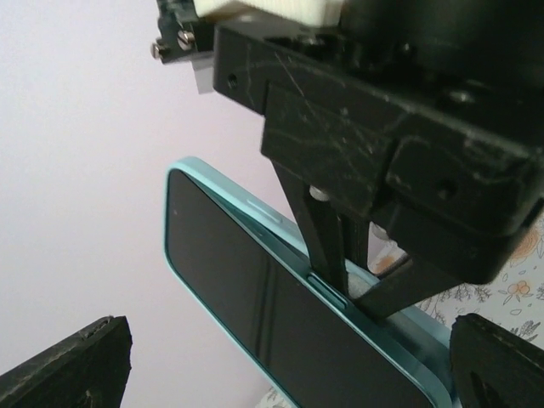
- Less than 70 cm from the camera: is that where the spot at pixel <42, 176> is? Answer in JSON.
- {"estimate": true}
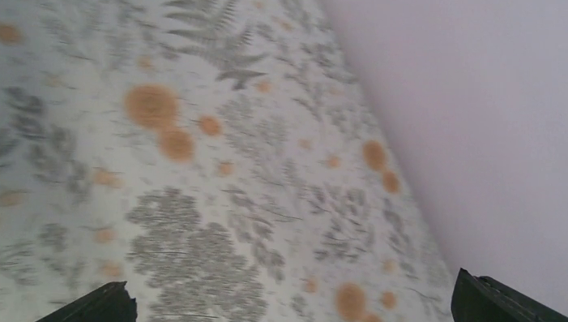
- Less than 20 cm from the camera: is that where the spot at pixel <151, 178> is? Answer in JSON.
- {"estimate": false}
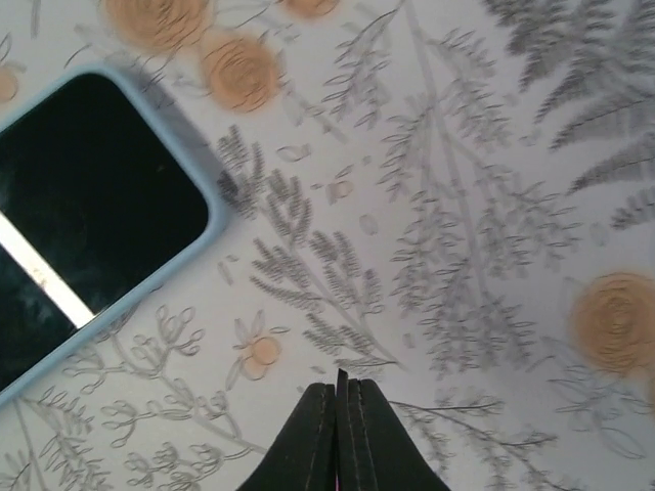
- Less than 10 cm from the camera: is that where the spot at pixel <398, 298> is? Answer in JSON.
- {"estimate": false}
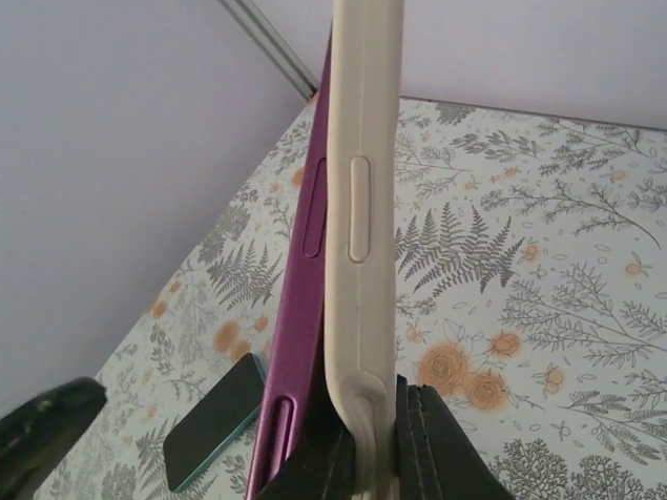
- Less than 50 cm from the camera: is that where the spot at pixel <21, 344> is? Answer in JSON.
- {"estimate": false}
